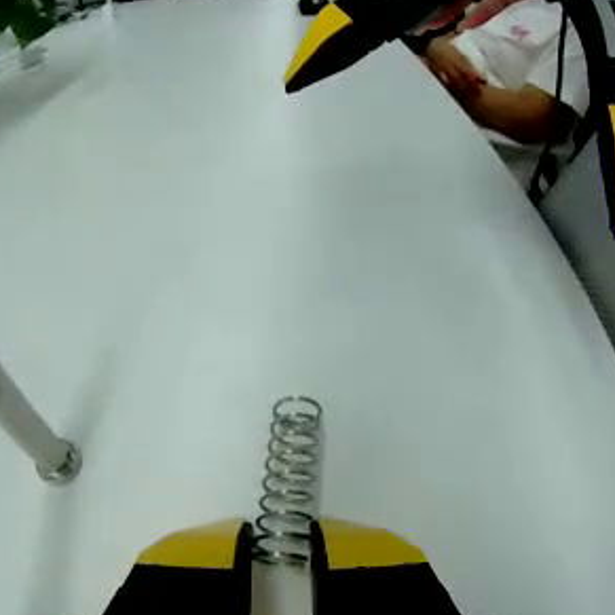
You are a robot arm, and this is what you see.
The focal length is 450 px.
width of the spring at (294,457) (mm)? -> 17
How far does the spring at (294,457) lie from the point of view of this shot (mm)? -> 139
